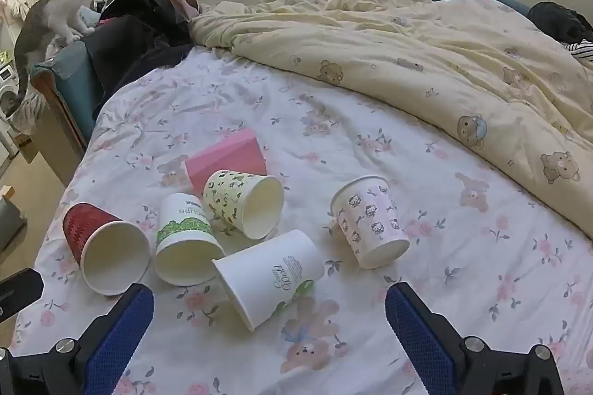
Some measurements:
[request] How wide is the plain white cup at [261, 277] from the gripper's point of view? Use a full sentence.
[reply] The span of the plain white cup at [261, 277] from edge to edge is 55 millimeters.
[request] The cream quilt at [467, 64] to the plain white cup at [261, 277], how far? Use a full sentence.
[reply] The distance from the cream quilt at [467, 64] to the plain white cup at [261, 277] is 578 millimeters.
[request] In this picture, how far from the camera is the cream quilt at [467, 64]? Use a full sentence.
[reply] The cream quilt at [467, 64] is at a depth of 421 millimeters.
[request] Need depth of the plain white cup at [261, 277] from the camera. Use a full sentence.
[reply] From the viewpoint of this photo, the plain white cup at [261, 277] is 215 millimeters away.
